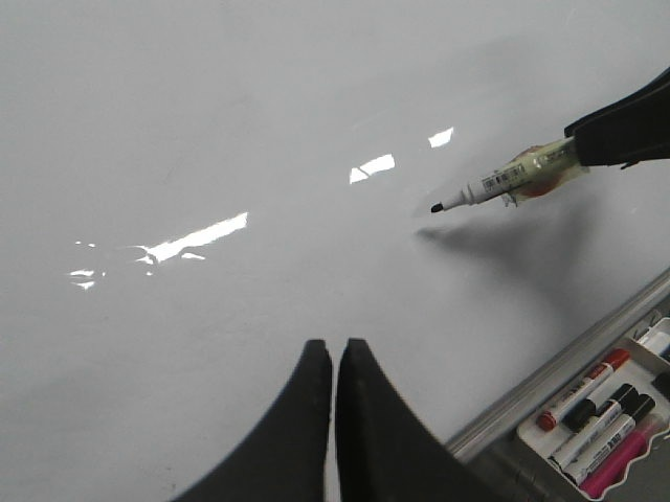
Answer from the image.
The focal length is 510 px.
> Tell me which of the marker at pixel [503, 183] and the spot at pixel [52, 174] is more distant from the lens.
I think the marker at pixel [503, 183].
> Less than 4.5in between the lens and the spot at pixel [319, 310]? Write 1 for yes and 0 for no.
0
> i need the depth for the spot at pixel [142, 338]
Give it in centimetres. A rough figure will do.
It's about 23cm away.
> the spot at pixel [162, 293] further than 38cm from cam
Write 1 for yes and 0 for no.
0
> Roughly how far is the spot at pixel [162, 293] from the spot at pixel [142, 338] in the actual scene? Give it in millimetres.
The distance is about 21mm.
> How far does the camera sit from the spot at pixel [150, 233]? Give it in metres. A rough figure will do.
Its depth is about 0.24m.
